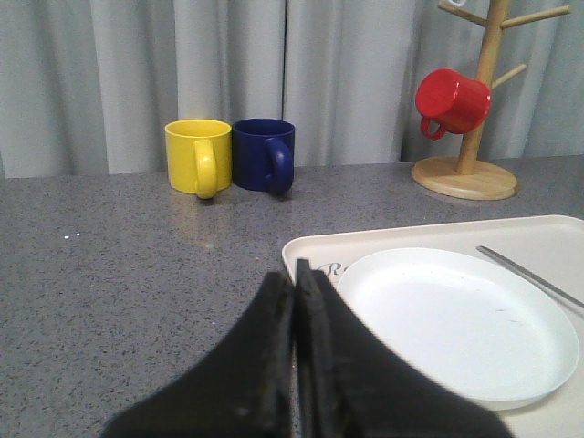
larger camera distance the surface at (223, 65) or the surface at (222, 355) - The surface at (223, 65)
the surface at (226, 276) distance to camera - 16.9 inches
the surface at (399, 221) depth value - 21.6 inches
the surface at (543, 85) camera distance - 29.9 inches
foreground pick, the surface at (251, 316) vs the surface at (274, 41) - The surface at (251, 316)
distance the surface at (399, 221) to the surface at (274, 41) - 11.9 inches
